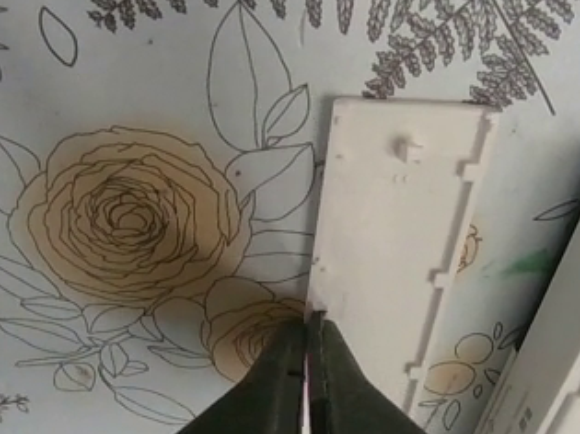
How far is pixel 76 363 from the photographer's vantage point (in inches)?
5.90

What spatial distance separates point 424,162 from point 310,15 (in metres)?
0.034

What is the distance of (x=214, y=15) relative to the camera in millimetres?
112

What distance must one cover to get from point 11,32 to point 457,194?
80 mm

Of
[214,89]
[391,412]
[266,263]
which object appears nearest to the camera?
[391,412]

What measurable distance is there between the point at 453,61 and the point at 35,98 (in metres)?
0.068

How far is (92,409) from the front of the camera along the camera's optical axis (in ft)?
0.519

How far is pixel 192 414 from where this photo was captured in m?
0.162

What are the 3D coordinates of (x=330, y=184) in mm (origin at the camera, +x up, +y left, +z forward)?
(6, -7, 130)

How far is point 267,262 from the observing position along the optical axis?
0.140m

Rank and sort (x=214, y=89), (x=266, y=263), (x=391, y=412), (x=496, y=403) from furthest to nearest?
(x=496, y=403) → (x=266, y=263) → (x=214, y=89) → (x=391, y=412)

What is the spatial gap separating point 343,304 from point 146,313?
0.129ft

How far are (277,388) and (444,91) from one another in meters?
0.057

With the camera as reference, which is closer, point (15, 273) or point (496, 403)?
point (15, 273)

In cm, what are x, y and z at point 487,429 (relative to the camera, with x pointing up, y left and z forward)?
(-5.0, -4.6, 16.7)

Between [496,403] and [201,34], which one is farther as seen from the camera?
[496,403]

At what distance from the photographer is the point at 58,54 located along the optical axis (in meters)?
0.113

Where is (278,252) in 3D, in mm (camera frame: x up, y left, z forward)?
(-7, 2, 139)

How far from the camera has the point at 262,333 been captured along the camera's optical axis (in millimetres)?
150

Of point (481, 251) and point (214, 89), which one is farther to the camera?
point (481, 251)

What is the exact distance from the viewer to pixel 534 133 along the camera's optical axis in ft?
0.423

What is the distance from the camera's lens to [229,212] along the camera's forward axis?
132mm

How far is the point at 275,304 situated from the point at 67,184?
0.047m
